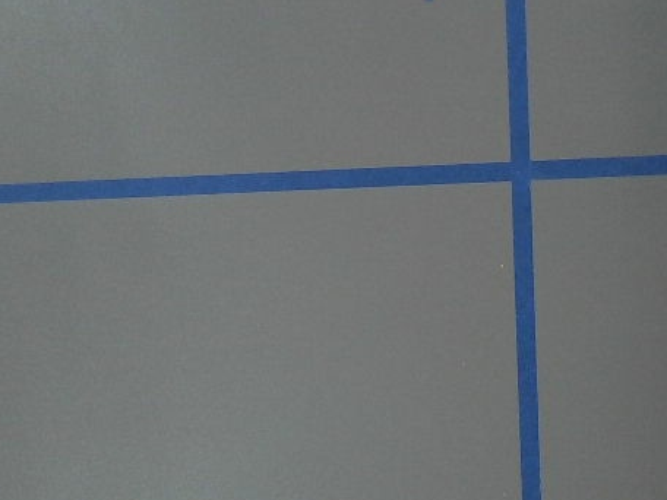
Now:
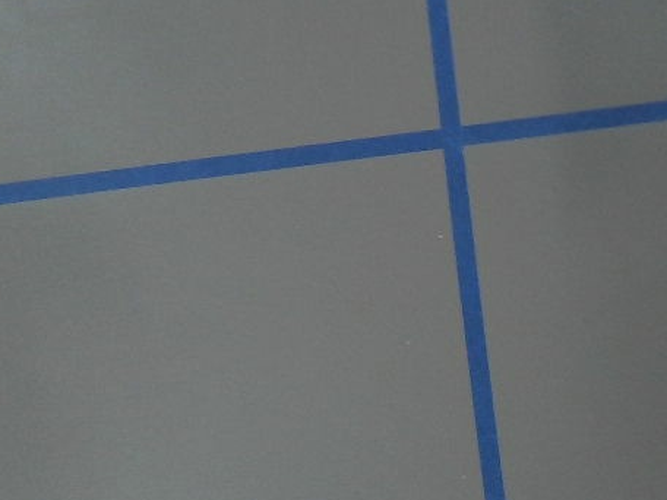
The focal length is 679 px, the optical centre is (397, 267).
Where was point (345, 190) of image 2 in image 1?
[414, 215]
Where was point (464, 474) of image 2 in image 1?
[505, 491]
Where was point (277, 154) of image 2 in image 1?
[351, 175]
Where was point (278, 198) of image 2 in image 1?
[349, 217]
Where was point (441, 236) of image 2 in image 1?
[502, 265]
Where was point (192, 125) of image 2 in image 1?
[273, 141]
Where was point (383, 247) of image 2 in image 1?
[446, 272]
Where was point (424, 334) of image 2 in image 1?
[478, 357]
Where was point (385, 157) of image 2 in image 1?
[454, 185]
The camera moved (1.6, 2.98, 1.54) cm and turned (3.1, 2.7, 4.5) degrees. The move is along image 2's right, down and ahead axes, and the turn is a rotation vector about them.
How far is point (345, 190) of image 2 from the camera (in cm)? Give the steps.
Match in image 1: (414, 215)
Lens distortion: small
With the camera's turn undone = (414, 215) rotated by (-3.1, -2.7, -4.5) degrees = (379, 252)
Parallax in y = 252 - 190 = 62 px
Pixels from centre = 252 - 267 = -15 px
Depth = (focal length * move down - pixels from centre * move ahead) / parallax = (679 * 2.98 - (-15) * 1.54) / 62 = (2023.42 - (-23.1)) / 62 = 2046.52 / 62 = 33.0 cm
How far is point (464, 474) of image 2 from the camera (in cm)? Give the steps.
Match in image 1: (505, 491)
Lens distortion: small
With the camera's turn undone = (505, 491) rotated by (-3.1, -2.7, -4.5) degrees = (493, 523)
Parallax in y = 523 - 474 = 49 px
Pixels from centre = 523 - 267 = 256 px
Depth = (focal length * move down - pixels from centre * move ahead) / parallax = (679 * 2.98 - 256 * 1.54) / 49 = (2023.42 - 394.24) / 49 = 1629.18 / 49 = 33.2 cm
